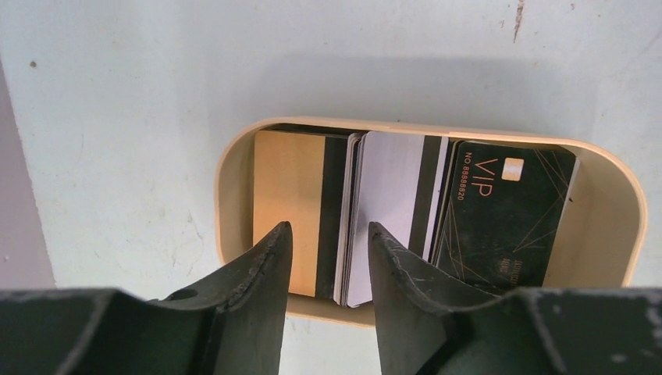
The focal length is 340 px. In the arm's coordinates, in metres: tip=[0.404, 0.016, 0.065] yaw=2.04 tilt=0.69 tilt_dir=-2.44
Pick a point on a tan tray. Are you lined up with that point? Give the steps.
Tan tray: pixel (600, 232)
Where the gripper would land if lowered vertically: (335, 218)
Gap right in the picture ~ 0.129 m
Gap up in the picture ~ -0.007 m
Picture right, in the arm's axes = (cos(yaw), sin(yaw)) = (cos(2.04), sin(2.04)) = (-0.452, 0.892)
Picture up, in the arm's axes = (-sin(yaw), cos(yaw)) = (-0.892, -0.452)
Move = gap right * picture right + gap up * picture up = 0.129 * (-0.452, 0.892) + (-0.007) * (-0.892, -0.452) = (-0.052, 0.118) m
Goal = tip + move = (0.404, 0.016) + (-0.052, 0.118) = (0.352, 0.134) m
Length of the move = sqrt((-0.052)**2 + 0.118**2) = 0.129 m
Lined up (within 0.02 m)? 0.129 >= 0.02, so no
